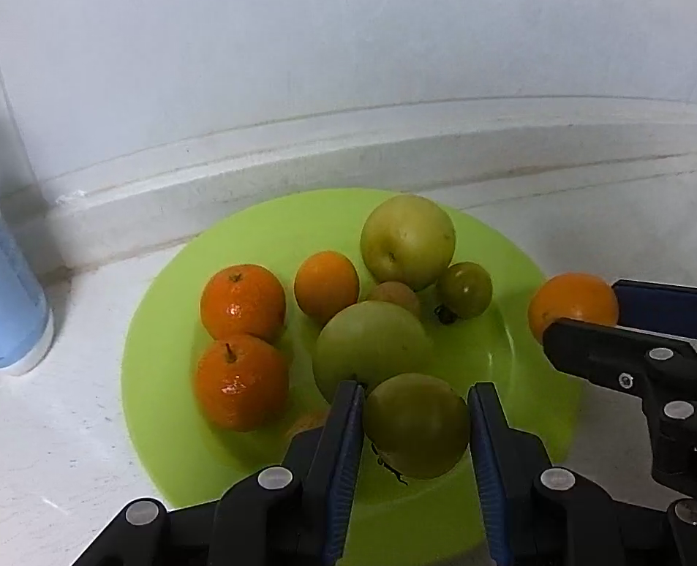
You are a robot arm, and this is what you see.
Out of the spot at pixel <469, 538> and the spot at pixel <115, 160>, closest to the camera is the spot at pixel <469, 538>.
Taking the spot at pixel <216, 268> as the reference, the spot at pixel <518, 229> is farther away by 5 cm.
The camera's distance to the spot at pixel <280, 179> comes out to 28 cm.
Ranking the spot at pixel <79, 261> and the spot at pixel <687, 295> by depth, the farther comes out as the spot at pixel <79, 261>.
